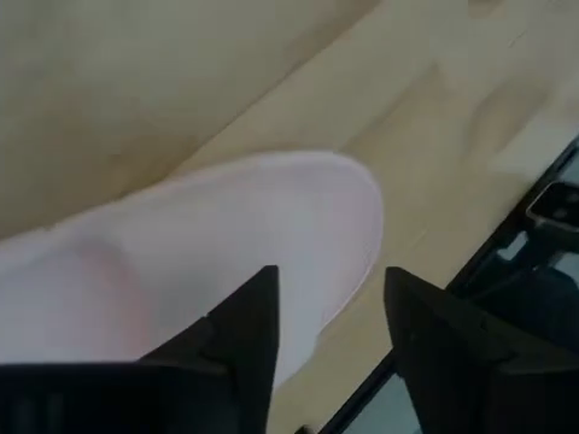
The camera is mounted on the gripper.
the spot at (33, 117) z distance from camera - 5 inches
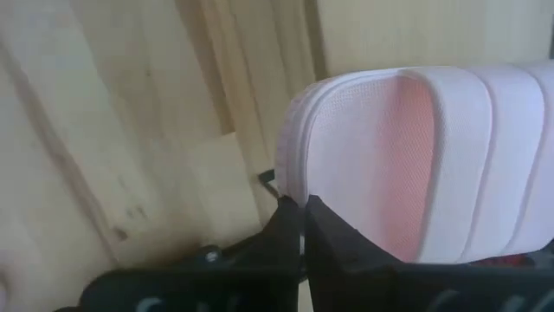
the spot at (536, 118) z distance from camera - 5 inches
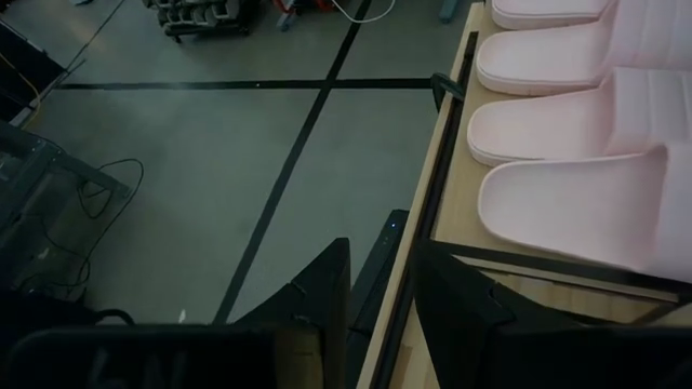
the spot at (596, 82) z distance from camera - 14 inches
